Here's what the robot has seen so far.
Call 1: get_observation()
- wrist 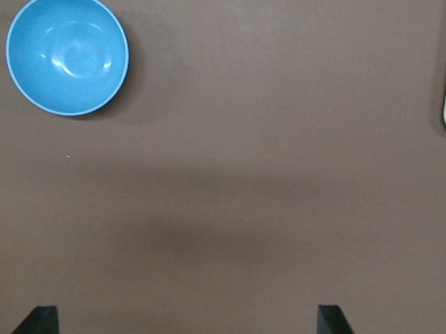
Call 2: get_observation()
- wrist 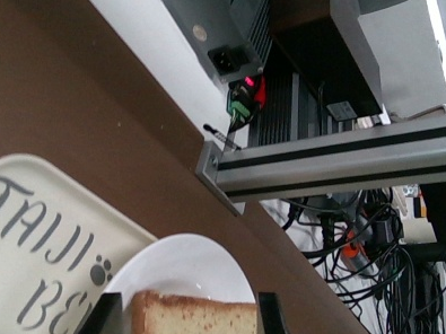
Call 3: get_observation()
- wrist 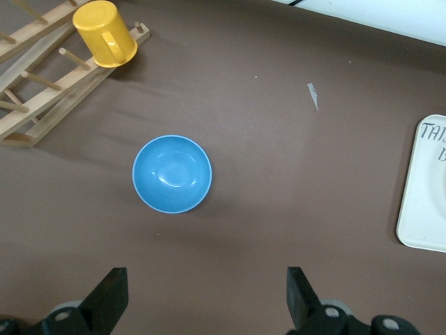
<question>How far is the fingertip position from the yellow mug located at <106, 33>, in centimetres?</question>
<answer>37.6 cm.</answer>
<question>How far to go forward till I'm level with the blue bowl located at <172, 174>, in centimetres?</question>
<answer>33.6 cm.</answer>
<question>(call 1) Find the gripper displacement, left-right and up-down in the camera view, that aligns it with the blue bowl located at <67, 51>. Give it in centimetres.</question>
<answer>Left: 16.5 cm, up: 14.6 cm.</answer>
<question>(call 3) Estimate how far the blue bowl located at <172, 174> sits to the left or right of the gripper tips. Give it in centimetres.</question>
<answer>Left: 8.7 cm.</answer>
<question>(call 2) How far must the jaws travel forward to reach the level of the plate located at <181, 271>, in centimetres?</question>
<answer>16.3 cm.</answer>
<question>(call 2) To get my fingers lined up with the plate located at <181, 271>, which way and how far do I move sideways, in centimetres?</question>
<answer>Left: 1.7 cm.</answer>
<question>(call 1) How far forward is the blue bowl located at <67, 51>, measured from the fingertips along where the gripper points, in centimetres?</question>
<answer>36.1 cm.</answer>
